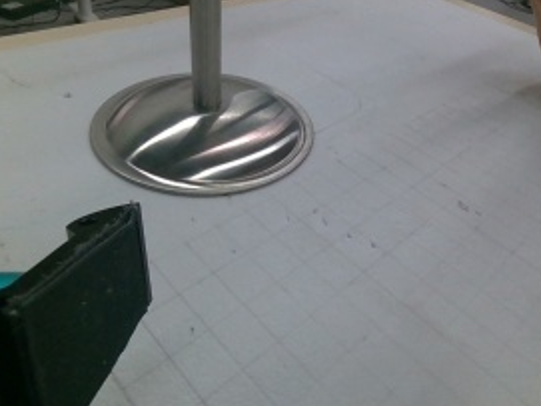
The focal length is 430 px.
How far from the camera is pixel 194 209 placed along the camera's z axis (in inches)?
9.51

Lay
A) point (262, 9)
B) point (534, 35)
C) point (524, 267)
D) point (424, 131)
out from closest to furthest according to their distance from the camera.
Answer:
point (524, 267)
point (424, 131)
point (262, 9)
point (534, 35)

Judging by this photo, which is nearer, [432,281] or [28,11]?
[432,281]

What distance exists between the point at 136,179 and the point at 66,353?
0.636 feet

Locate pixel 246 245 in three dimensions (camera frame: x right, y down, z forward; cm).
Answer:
(-1.2, 2.1, 22.4)

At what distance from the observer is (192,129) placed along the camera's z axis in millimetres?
288

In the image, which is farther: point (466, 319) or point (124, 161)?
point (124, 161)

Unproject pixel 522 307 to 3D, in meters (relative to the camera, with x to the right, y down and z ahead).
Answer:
(0.125, 0.052, 0.205)

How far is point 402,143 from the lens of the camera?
0.313 meters

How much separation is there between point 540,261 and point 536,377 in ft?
0.254

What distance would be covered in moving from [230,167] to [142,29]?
24.0 centimetres

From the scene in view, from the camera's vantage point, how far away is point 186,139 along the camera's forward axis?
28.1cm

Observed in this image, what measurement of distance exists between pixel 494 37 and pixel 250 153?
0.427 m

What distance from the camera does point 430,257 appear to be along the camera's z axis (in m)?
0.227

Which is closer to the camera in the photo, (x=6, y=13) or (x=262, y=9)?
(x=262, y=9)

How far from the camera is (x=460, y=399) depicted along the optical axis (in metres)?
0.168

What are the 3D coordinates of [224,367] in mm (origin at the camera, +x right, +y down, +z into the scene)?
(-18, 65, 173)

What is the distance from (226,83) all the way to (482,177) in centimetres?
20.3

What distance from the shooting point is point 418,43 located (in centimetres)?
47.7

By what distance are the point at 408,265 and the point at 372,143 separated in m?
0.116

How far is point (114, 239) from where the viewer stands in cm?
7.7

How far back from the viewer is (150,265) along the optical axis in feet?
0.686

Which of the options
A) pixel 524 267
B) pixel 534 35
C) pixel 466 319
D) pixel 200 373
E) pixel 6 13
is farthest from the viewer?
pixel 6 13
